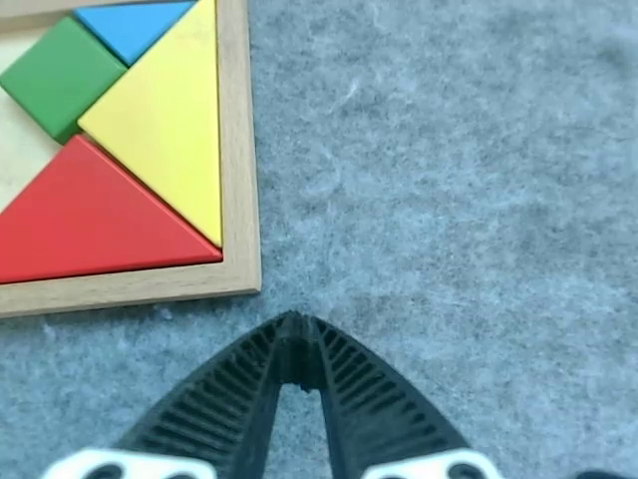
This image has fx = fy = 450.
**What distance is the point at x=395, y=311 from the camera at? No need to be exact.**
0.14 m.

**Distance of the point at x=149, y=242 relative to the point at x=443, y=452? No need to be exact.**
0.10 m.

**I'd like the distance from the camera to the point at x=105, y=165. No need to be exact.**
0.15 m.

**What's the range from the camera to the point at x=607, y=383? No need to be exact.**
0.13 m.

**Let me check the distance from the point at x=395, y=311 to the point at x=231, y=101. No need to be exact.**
0.09 m.

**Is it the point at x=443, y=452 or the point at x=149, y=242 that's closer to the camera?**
The point at x=443, y=452.

